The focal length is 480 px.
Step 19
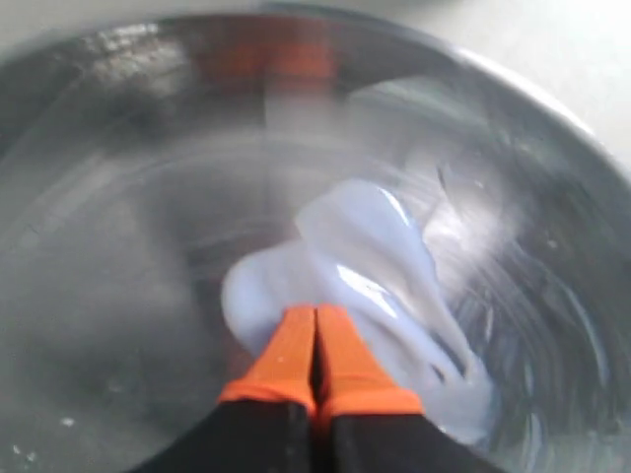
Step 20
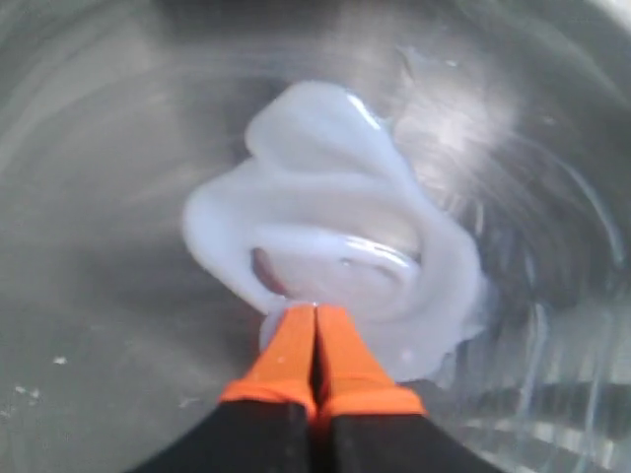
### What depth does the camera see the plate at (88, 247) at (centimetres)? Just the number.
11.4

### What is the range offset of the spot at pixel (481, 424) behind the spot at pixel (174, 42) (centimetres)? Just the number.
3.0

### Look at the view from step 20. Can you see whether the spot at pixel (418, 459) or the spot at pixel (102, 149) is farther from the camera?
spot at pixel (102, 149)

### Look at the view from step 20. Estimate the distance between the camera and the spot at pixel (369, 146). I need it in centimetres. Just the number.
11.4

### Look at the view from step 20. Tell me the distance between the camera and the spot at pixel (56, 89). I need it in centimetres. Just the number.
10.4

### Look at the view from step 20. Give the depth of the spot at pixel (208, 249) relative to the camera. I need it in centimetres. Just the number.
11.6

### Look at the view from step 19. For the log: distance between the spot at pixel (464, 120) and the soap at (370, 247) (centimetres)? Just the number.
4.1

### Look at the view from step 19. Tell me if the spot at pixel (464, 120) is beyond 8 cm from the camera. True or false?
True.

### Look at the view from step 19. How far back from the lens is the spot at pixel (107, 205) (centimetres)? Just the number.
11.4

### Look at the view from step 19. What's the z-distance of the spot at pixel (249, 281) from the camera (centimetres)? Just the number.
12.0

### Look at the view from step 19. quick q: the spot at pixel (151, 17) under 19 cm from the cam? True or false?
True.

